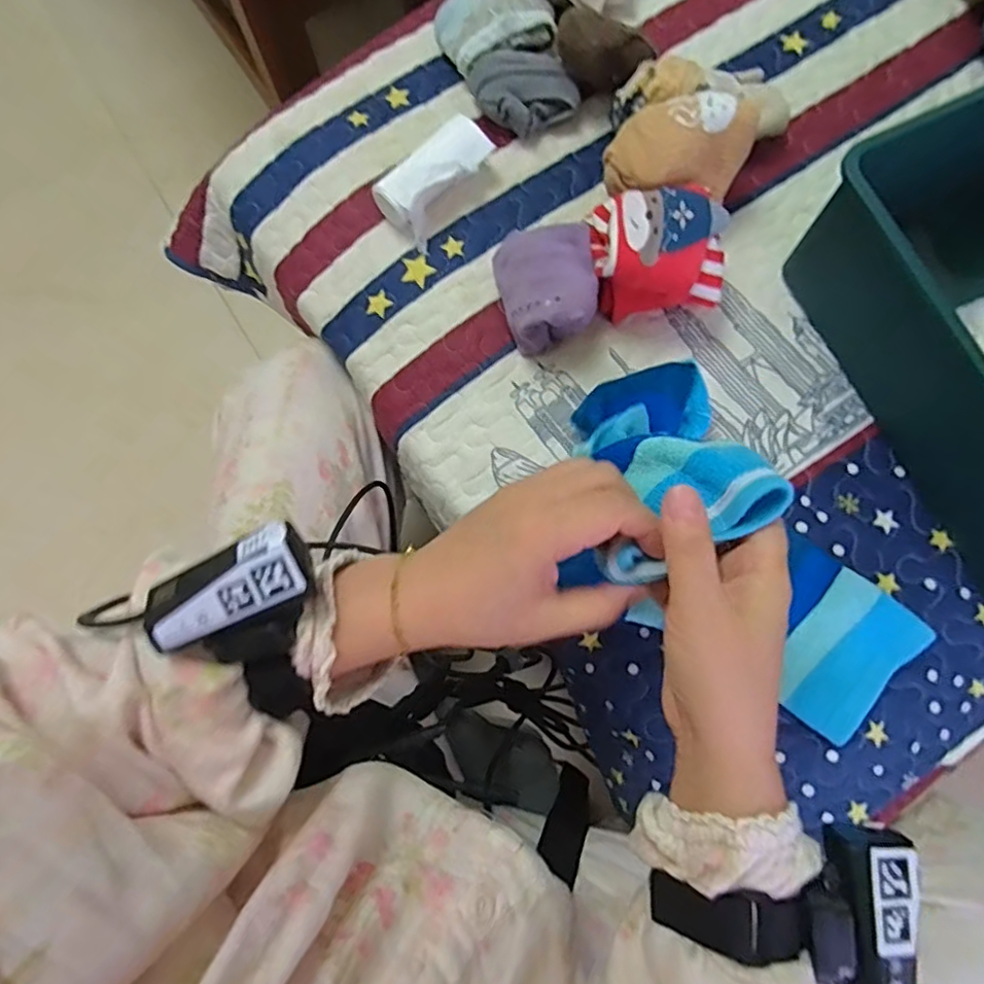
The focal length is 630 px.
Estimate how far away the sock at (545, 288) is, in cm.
44.1
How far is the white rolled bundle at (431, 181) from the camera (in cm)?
47.6
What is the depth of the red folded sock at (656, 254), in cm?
43.8
